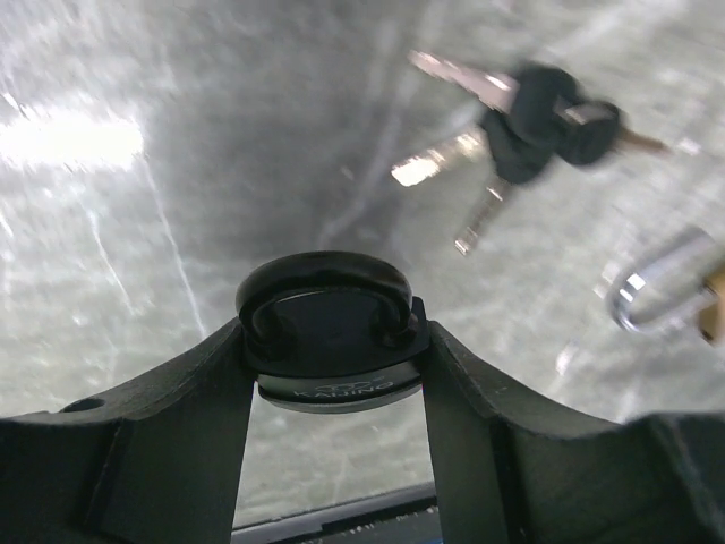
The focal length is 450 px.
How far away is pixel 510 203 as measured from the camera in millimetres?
194

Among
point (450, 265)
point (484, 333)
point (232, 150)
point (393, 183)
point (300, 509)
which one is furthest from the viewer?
point (300, 509)

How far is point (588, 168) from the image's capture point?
0.640 ft

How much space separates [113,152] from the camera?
5.38 inches

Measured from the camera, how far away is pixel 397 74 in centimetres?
14.8

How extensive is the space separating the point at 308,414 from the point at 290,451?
3.3 cm

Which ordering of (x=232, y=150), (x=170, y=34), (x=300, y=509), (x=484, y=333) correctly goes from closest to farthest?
(x=170, y=34) → (x=232, y=150) → (x=484, y=333) → (x=300, y=509)

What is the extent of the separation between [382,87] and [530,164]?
0.226ft

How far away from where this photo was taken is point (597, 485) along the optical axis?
0.04 meters

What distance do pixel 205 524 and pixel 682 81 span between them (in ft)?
0.76

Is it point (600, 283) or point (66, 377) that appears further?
point (600, 283)

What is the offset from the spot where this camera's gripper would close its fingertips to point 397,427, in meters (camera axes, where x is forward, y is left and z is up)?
(0.122, -0.028, -0.076)

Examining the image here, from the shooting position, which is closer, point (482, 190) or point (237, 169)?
point (237, 169)

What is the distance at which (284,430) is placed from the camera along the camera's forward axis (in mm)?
242

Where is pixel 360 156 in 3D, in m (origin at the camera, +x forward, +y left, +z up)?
(0.161, 0.000, 0.043)

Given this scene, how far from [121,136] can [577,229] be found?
19.7 centimetres

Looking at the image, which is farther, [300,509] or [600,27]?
[300,509]

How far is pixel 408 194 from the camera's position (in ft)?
0.58

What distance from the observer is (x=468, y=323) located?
233 millimetres

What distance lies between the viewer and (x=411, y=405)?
0.26 m

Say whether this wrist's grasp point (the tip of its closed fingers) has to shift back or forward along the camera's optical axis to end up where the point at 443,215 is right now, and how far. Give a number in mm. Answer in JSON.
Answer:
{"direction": "forward", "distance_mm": 38}

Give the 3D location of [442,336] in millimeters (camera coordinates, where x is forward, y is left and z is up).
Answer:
(124, -23, -17)

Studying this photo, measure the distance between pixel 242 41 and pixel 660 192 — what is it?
20.5 cm

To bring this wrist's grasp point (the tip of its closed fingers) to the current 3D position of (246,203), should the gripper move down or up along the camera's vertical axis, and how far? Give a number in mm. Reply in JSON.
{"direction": "up", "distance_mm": 43}

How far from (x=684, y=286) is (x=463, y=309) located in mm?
155

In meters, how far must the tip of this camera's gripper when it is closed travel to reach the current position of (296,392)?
0.03

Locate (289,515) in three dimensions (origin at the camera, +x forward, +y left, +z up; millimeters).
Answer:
(298, 48, -162)
